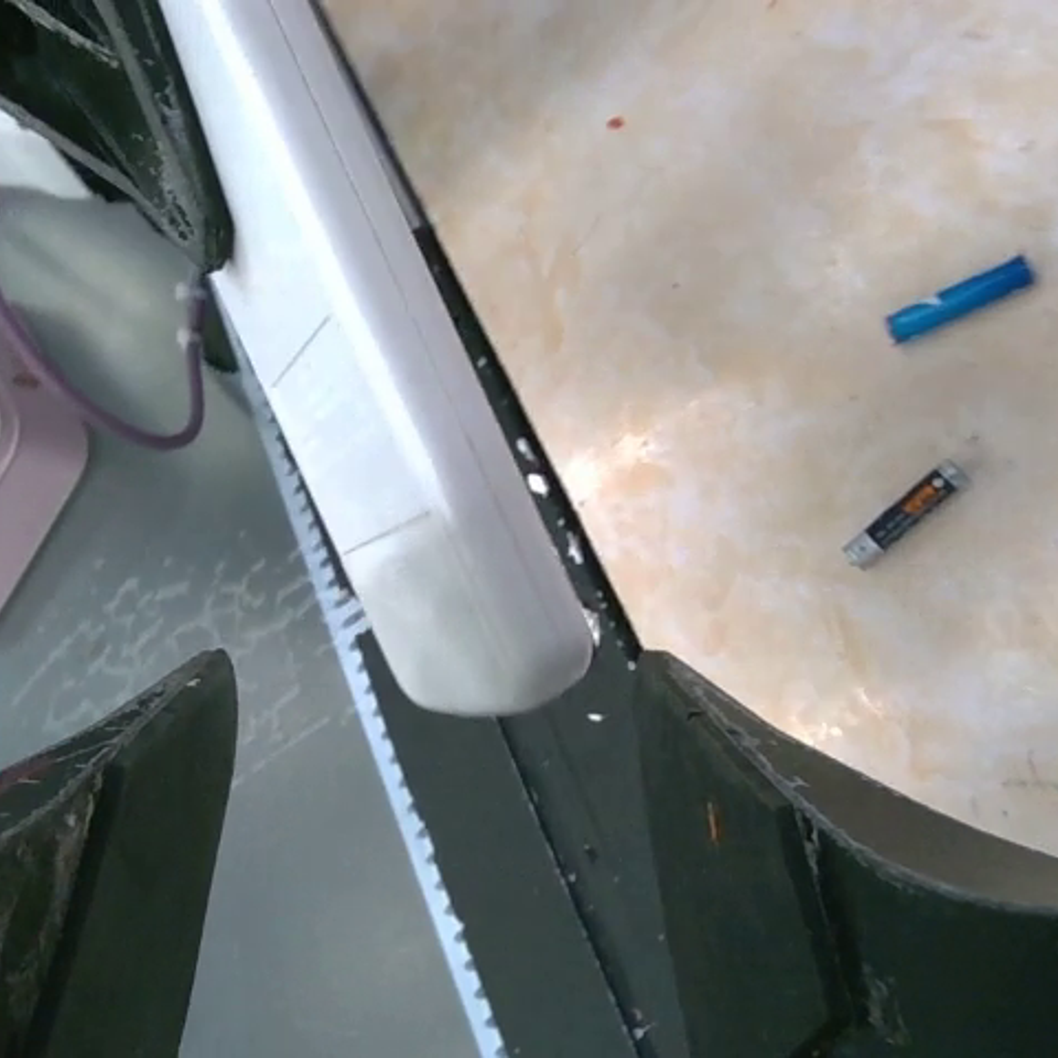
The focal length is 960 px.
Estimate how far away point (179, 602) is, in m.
0.51
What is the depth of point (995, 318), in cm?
29.5
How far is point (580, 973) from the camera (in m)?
0.34
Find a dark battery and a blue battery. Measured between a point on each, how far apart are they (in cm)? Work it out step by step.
Dark battery: at (944, 483), depth ≈ 28.9 cm
Blue battery: at (1008, 276), depth ≈ 28.6 cm
Gap in the image plane ≈ 6.5 cm
Depth gap = 28.9 - 28.6 = 0.3 cm
Total distance = √(gap in the image plane² + depth gap²) = √(6.5² + 0.3²) = 6.5 cm
